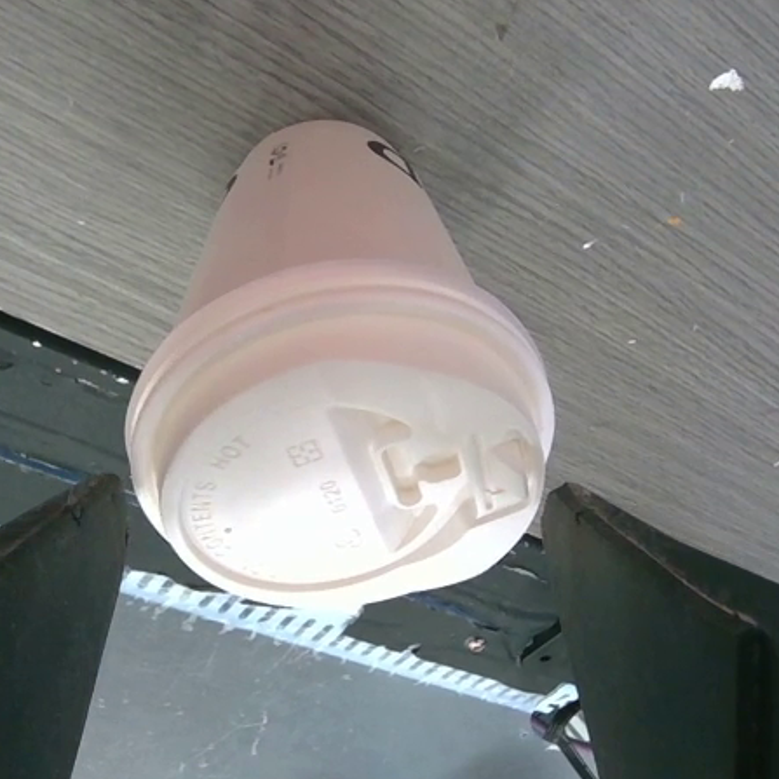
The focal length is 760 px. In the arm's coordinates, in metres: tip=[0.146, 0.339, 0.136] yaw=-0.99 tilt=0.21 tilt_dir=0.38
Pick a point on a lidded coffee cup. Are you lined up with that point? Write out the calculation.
Lidded coffee cup: pixel (342, 443)
Spot straight below the gripper: (332, 483)
Offset right in the image ≈ 0.003 m
Offset up in the image ≈ 0.011 m
Image right, in the arm's axes = (cos(yaw), sin(yaw)) = (cos(-0.99), sin(-0.99)) = (0.549, -0.836)
Image up, in the arm's axes = (-sin(yaw), cos(yaw)) = (0.836, 0.549)
Move = offset right · image right + offset up · image up = 0.003 · (0.549, -0.836) + 0.011 · (0.836, 0.549) = (0.011, 0.004) m
Goal = tip + move = (0.146, 0.339) + (0.011, 0.004) = (0.157, 0.343) m
Length of the move = √(0.011² + 0.004²) = 0.012 m
Lined up (within 0.02 m)? 0.012 < 0.02, so yes
